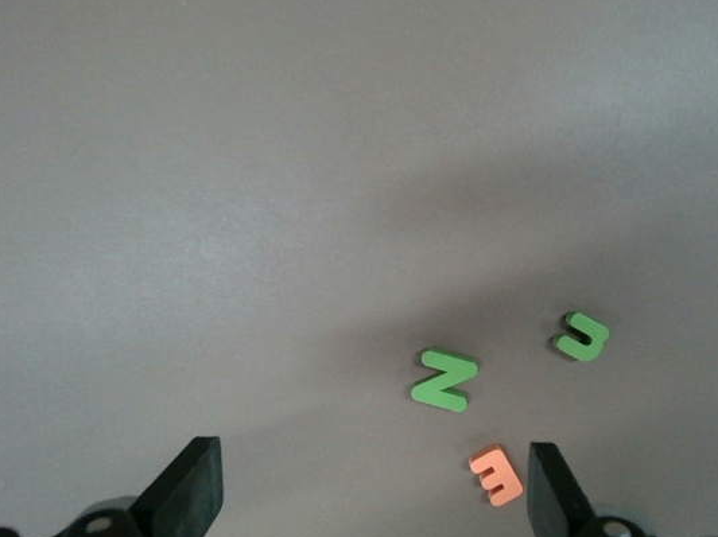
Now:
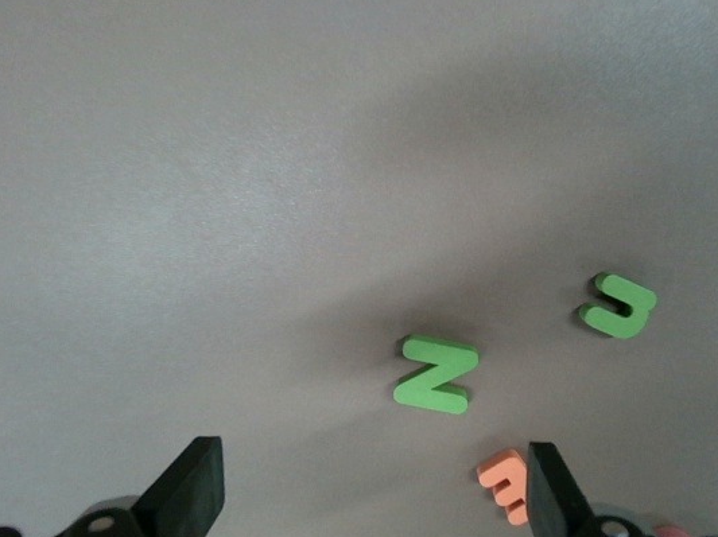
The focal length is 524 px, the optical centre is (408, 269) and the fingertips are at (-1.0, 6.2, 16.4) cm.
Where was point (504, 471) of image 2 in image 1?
[490, 461]
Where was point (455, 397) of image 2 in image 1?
[458, 398]
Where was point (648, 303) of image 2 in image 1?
[603, 336]
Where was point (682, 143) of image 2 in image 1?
[631, 223]
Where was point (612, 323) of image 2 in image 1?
[577, 349]
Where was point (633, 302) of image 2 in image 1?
[593, 334]
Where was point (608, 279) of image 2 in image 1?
[575, 316]
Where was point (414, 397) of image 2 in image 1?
[426, 396]
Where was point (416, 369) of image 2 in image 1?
[430, 375]
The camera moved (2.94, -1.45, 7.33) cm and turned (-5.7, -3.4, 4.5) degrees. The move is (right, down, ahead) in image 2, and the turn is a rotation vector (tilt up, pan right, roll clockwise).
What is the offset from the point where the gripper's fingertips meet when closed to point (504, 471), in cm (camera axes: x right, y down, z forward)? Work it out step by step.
Same point in image 1: (490, 461)
Lens distortion: small
Without the rotation = (490, 461) rotated by (5.7, 3.4, -4.5) degrees = (532, 398)
Parallax in y = 398 - 471 = -73 px
Pixels from centre = 398 - 269 = 129 px
Depth = (focal length * move down - pixels from centre * move ahead) / parallax = (524 * (-1.45) - 129 * 7.33) / (-73) = (-759.8 - 945.57) / (-73) = -1705.37 / (-73) = 23.4 cm
Right of the camera = (x - centre x) * depth / focal length = (504 - 408) * 23.4 / 524 = 4.3 cm
Down from the camera = (y - centre y) * depth / focal length = (471 - 269) * 23.4 / 524 = 9.0 cm
From the fingertips = (right, down, depth) - fingertips = (4.3, 9.0, 23.4) - (-1.0, 6.2, 16.4) = (5.3, 2.8, 7.0) cm
Between the fingers? no
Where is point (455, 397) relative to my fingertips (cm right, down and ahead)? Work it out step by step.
Same point in image 1: (458, 398)
Lens distortion: small
Without the rotation = (458, 398) rotated by (5.7, 3.4, -4.5) degrees = (496, 339)
Parallax in y = 339 - 397 = -58 px
Pixels from centre = 339 - 269 = 70 px
Depth = (focal length * move down - pixels from centre * move ahead) / parallax = (524 * (-1.45) - 70 * 7.33) / (-58) = (-759.8 - 513.1) / (-58) = -1272.9 / (-58) = 21.9 cm
Right of the camera = (x - centre x) * depth / focal length = (455 - 408) * 21.9 / 524 = 2.0 cm
Down from the camera = (y - centre y) * depth / focal length = (397 - 269) * 21.9 / 524 = 5.3 cm
From the fingertips = (right, down, depth) - fingertips = (2.0, 5.3, 21.9) - (-1.0, 6.2, 16.4) = (3.0, -0.9, 5.5) cm
Between the fingers? no
